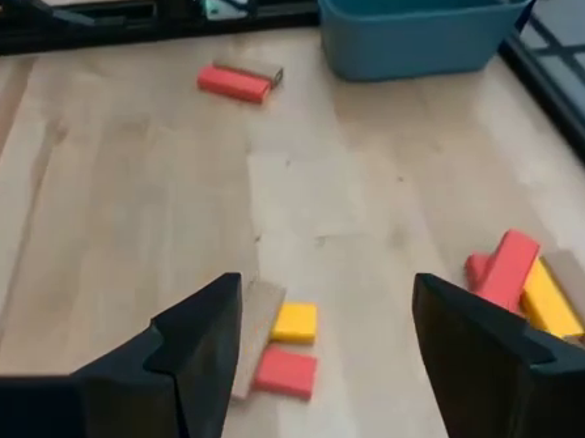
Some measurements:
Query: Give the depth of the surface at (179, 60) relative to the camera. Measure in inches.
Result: 19.1in
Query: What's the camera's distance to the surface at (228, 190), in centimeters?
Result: 37.1cm
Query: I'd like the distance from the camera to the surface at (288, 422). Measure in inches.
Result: 10.3in
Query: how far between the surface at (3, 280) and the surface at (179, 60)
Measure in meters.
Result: 0.301m
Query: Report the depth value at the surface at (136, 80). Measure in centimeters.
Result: 46.5cm
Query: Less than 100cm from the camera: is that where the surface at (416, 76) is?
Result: yep
